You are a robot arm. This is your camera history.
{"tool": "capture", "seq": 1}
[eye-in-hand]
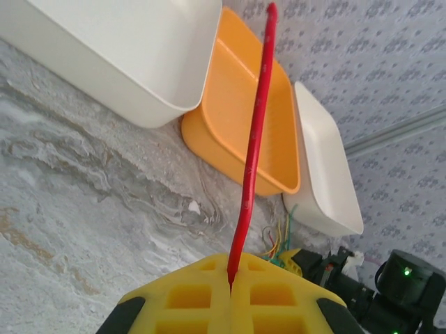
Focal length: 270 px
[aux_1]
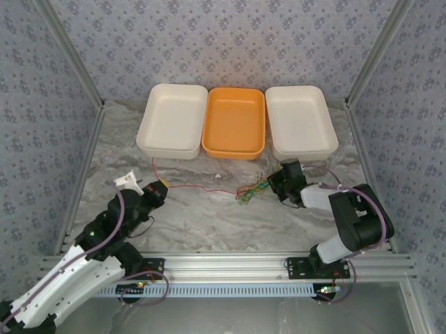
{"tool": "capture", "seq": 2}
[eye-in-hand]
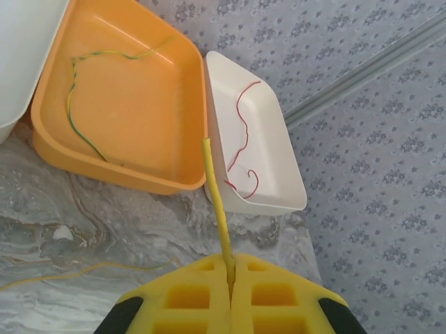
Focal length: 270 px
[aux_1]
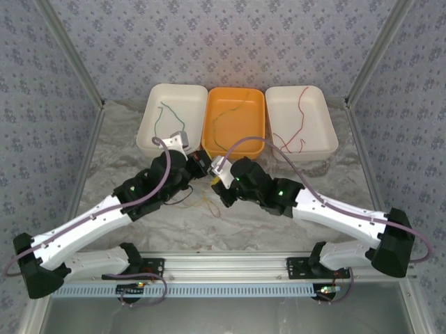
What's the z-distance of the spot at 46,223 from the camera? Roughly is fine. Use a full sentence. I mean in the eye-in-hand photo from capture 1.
As far as I can tell, the spot at 46,223 is 24 centimeters from the camera.
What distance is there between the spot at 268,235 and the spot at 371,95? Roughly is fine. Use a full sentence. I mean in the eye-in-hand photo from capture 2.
The distance separating the spot at 268,235 and the spot at 371,95 is roughly 49 centimeters.
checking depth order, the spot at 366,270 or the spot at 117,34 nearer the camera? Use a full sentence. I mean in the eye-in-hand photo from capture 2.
Of the two, the spot at 366,270 and the spot at 117,34, the one nearest the camera is the spot at 117,34.
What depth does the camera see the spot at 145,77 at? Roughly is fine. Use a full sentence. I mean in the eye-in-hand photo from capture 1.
Measured from the camera, the spot at 145,77 is 39 centimeters away.
